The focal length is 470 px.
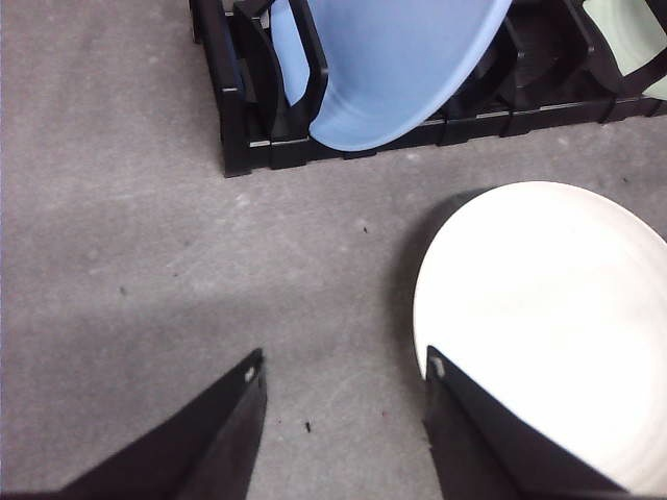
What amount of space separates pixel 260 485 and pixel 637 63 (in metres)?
0.40

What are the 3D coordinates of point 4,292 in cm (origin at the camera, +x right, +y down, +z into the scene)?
(-17.9, 2.2, 24.9)

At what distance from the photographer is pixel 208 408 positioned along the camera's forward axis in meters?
0.09

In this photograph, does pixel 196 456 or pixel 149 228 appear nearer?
pixel 196 456

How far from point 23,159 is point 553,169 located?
0.36 metres

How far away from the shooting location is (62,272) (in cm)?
25.9

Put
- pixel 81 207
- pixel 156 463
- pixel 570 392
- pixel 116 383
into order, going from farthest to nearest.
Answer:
pixel 570 392 > pixel 81 207 > pixel 116 383 > pixel 156 463

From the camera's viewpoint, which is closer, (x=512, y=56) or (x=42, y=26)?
(x=512, y=56)

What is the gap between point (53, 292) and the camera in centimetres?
25.4

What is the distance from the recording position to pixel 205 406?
0.09m

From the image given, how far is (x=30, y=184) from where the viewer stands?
27.2 cm

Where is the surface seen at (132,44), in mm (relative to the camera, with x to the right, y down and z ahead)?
(-145, -139, 322)

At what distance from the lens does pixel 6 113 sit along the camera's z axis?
28.5cm

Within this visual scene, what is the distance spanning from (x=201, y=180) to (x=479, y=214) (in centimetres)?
18.0

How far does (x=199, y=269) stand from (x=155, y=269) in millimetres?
24

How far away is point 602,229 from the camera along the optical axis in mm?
335

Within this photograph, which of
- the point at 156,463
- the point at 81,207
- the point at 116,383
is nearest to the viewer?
the point at 156,463

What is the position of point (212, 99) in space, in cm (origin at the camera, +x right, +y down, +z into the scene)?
(-9.1, -10.1, 32.0)

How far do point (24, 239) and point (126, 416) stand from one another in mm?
113

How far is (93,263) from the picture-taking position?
26.4 centimetres

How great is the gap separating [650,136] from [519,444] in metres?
0.41

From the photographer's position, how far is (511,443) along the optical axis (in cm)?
8.2

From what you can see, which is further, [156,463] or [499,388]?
[499,388]
